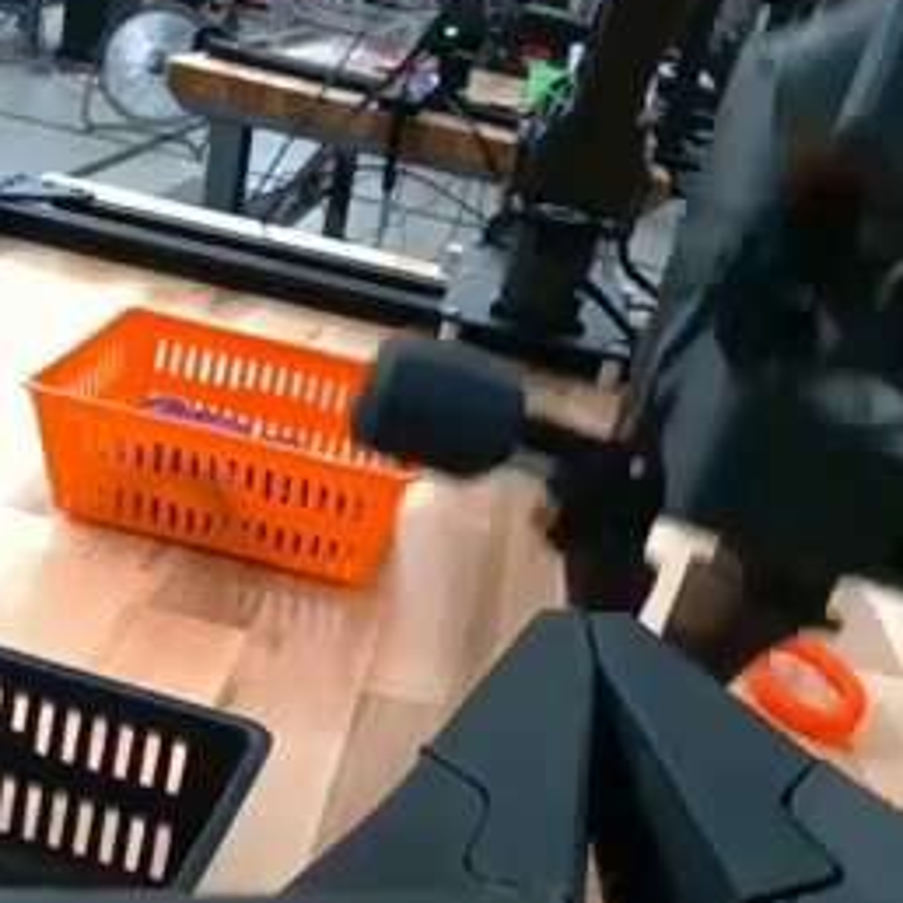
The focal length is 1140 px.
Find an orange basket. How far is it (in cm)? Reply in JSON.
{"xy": [236, 477], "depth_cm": 42.7}
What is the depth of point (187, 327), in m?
0.515
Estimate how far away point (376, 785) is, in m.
0.349
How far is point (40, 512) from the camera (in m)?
0.450
